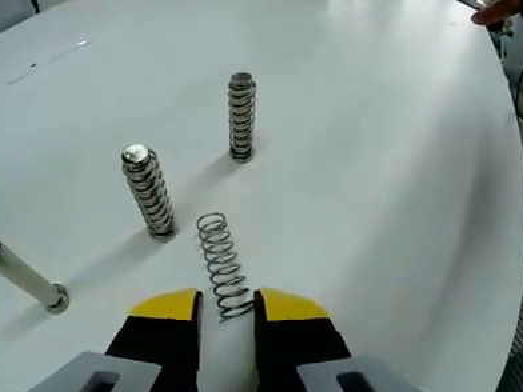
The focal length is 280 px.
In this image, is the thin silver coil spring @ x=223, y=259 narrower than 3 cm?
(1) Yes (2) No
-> (1) Yes
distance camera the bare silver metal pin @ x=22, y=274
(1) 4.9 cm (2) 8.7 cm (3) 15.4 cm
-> (2) 8.7 cm
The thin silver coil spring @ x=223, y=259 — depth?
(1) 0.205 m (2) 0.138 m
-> (2) 0.138 m
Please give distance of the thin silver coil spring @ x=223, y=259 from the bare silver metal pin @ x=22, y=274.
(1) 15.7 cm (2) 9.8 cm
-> (2) 9.8 cm
